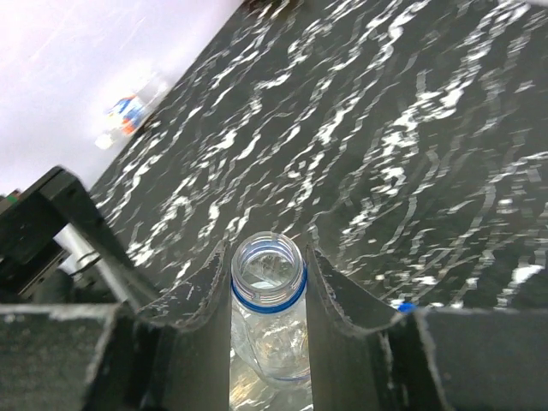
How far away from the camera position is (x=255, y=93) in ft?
2.072

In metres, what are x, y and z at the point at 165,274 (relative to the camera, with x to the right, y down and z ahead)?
(-0.190, 0.111, 0.569)

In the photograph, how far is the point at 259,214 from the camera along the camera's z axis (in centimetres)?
53.4

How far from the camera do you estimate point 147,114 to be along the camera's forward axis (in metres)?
0.722

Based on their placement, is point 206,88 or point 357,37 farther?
point 206,88

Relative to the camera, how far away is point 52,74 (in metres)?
0.621

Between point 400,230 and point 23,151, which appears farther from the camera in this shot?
point 23,151

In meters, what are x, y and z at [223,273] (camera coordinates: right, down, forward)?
(-0.017, 0.020, 0.105)

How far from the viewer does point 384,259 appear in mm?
433

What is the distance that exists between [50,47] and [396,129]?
2.026 ft

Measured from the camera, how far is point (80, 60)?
0.637 meters

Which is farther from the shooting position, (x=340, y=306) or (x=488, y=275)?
(x=488, y=275)

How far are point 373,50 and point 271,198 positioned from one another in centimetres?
30.2

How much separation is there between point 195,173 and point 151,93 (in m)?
0.240

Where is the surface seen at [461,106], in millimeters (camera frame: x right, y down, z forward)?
(256, -142, 461)

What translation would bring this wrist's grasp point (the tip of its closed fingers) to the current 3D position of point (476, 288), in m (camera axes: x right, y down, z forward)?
(0.230, 0.071, 0.231)

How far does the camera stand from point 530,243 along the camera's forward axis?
1.227ft

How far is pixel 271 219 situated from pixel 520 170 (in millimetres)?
332

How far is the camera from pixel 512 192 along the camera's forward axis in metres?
0.399

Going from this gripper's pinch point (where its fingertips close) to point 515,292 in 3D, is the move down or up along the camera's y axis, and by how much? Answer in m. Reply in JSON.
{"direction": "down", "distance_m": 0.072}

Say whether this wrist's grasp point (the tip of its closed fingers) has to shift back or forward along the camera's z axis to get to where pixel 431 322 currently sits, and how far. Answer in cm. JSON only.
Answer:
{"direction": "back", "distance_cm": 11.5}

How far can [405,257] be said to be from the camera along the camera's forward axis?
423mm

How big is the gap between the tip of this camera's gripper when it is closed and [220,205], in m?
0.434

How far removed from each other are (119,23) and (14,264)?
0.592 metres

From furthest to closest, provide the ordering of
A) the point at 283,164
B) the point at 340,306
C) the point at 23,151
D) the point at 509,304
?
1. the point at 23,151
2. the point at 283,164
3. the point at 509,304
4. the point at 340,306

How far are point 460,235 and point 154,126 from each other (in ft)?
2.032

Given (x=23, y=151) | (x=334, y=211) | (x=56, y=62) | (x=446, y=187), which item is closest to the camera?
(x=446, y=187)
